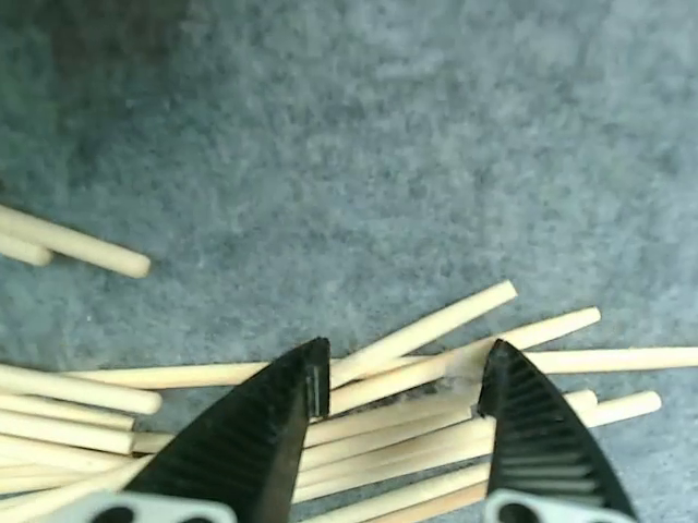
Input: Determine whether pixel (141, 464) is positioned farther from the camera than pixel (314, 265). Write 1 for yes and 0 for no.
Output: 1
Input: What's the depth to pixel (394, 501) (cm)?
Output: 14.9cm
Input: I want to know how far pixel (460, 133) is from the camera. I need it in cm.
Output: 10.1cm
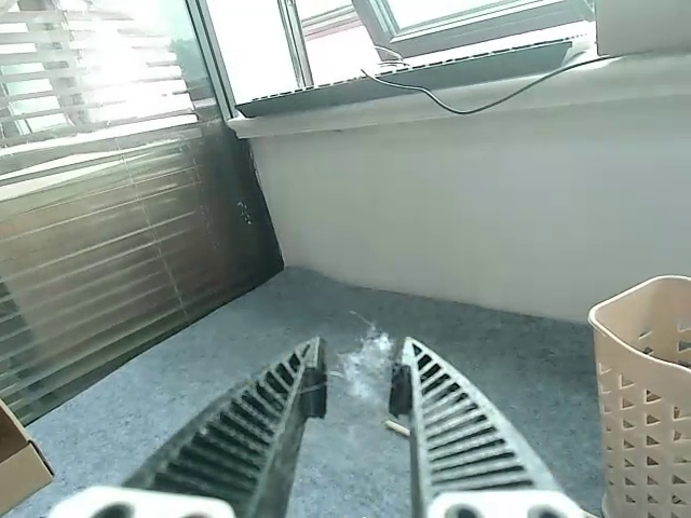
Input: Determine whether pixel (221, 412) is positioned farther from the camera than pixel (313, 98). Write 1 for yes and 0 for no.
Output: 0
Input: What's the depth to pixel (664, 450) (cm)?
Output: 26.0cm
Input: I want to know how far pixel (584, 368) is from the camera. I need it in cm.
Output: 47.3cm
